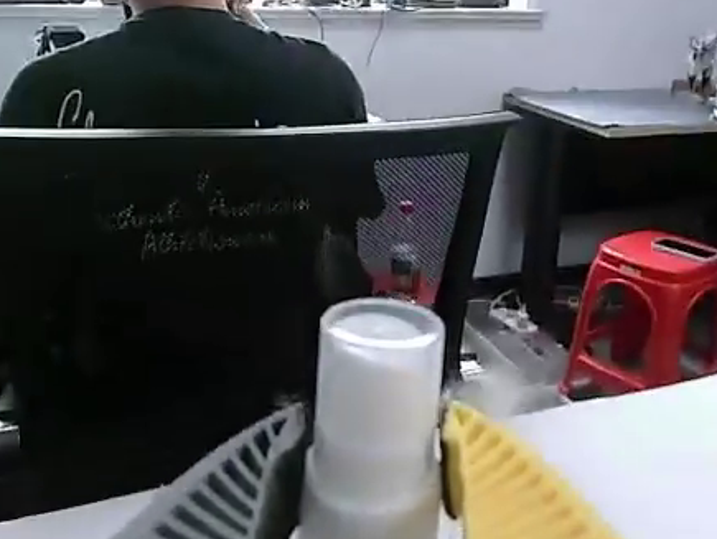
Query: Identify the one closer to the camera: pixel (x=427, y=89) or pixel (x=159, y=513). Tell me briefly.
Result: Pixel (x=159, y=513) sits closer.
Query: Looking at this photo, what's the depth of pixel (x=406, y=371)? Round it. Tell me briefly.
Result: Roughly 0.1m from the viewpoint.
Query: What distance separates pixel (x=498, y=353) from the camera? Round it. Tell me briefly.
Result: 2.1m or so.
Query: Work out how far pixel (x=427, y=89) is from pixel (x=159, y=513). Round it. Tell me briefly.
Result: Roughly 2.1m in a straight line.
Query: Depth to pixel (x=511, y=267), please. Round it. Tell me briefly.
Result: It's 2.4m away.
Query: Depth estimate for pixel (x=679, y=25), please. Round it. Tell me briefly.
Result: Approximately 2.3m.
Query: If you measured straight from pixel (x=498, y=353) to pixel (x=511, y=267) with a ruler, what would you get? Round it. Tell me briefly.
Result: Around 0.4m.
